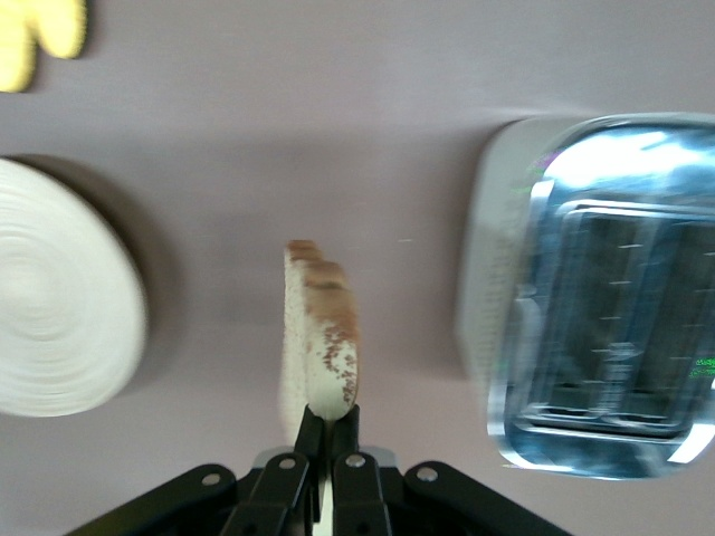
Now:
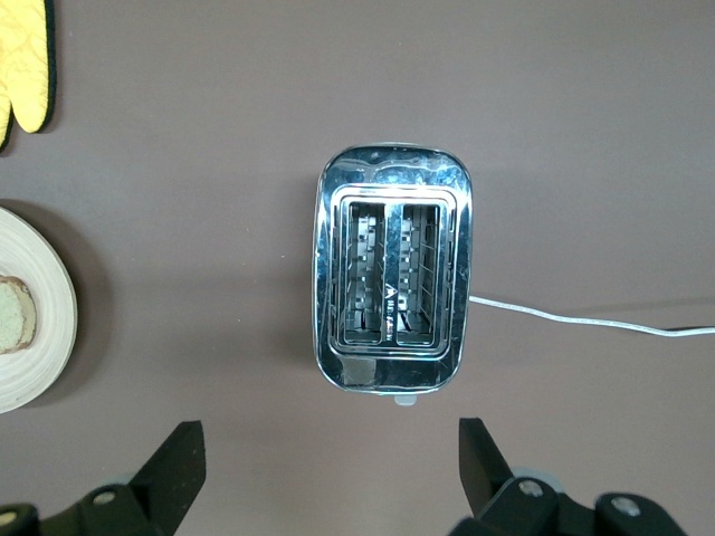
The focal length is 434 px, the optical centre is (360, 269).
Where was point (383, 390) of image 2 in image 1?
[583, 474]
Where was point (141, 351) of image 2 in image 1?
[220, 344]
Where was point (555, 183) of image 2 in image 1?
out of view
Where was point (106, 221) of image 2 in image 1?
[169, 184]
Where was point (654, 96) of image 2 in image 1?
out of view
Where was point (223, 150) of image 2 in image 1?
[329, 87]
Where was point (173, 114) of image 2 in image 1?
[256, 30]
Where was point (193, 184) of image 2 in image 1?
[285, 137]
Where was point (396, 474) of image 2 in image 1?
[516, 489]
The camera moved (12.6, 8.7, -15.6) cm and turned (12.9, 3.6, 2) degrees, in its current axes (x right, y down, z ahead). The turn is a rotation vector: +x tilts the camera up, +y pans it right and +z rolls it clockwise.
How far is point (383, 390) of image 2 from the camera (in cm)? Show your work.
In image 1: (583, 474)
Lens distortion: small
Without the rotation = (583, 474) rotated by (-12.9, -3.6, -2) degrees = (588, 591)
Shift in x = 588 − 383 = 205 px
Pixels from centre = 588 − 360 = 228 px
Depth = (focal length × move right − pixels from centre × move ahead) / shift = (434 × 12.6 − 228 × (-15.6)) / 205 = (5468.4 − (-3556.8)) / 205 = 9025.2 / 205 = 44.0 cm
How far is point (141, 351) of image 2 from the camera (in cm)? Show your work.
In image 1: (220, 344)
Lens distortion: small
Without the rotation = (220, 344) rotated by (-12.9, -3.6, -2) degrees = (183, 460)
Shift in y = 460 − 351 = 109 px
Pixels from centre = 460 − 269 = 191 px
Depth = (focal length × move down − pixels from centre × move ahead) / shift = (434 × 8.7 − 191 × (-15.6)) / 109 = (3775.8 − (-2979.6)) / 109 = 6755.4 / 109 = 62.0 cm
